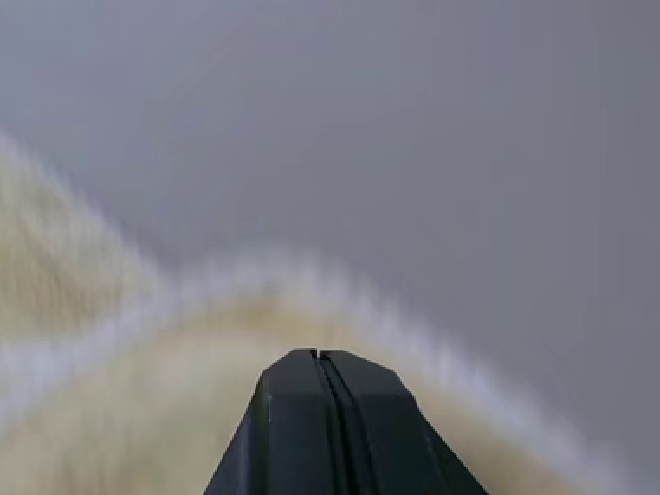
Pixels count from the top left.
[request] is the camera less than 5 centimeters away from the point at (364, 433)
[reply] No.
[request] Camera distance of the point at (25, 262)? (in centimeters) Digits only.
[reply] 17.5
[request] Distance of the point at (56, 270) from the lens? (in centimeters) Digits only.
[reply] 17.3
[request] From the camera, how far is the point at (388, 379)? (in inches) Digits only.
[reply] 3.3
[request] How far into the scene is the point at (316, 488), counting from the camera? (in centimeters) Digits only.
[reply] 6.4
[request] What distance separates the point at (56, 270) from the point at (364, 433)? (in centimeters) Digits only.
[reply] 12.8
